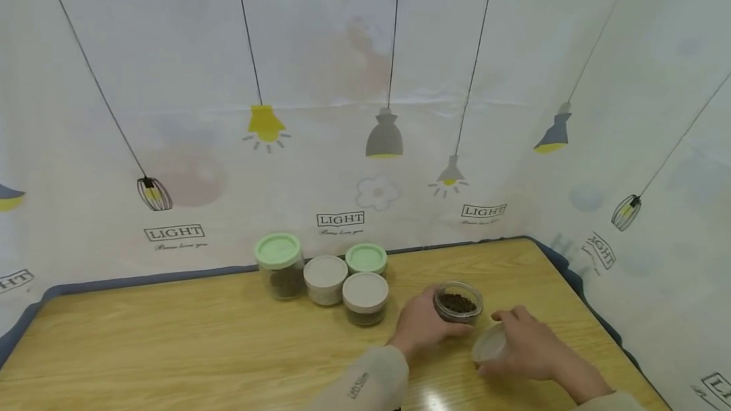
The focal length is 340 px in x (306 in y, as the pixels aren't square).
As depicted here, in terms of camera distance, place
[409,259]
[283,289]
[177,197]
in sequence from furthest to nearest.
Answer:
[409,259], [283,289], [177,197]

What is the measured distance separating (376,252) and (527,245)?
35.1cm

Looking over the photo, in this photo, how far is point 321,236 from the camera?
0.663m

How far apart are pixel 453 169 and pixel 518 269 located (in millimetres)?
273

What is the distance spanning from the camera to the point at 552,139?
22.63 inches

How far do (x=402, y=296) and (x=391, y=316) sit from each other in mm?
49

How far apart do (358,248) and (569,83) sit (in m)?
0.458

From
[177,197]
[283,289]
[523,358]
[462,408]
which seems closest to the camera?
[523,358]

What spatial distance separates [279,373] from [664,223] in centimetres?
61.8

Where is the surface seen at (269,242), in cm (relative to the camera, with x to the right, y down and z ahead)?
(-16.6, 7.1, 58.4)

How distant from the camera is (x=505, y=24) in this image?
1.524 feet

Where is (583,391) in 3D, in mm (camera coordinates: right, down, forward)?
(234, 222, 347)

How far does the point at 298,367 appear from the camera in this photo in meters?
0.527

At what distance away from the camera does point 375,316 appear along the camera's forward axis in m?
0.583

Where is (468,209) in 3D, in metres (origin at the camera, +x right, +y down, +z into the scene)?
(0.208, 0.010, 0.677)

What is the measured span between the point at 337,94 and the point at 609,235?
522 mm

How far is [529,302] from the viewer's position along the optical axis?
0.616 m

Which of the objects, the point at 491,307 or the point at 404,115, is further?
the point at 491,307

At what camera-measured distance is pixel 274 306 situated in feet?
2.020

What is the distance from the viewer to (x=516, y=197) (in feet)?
2.169

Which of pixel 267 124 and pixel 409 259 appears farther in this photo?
pixel 409 259

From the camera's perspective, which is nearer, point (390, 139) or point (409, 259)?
point (390, 139)

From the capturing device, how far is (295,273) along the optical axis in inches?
23.85
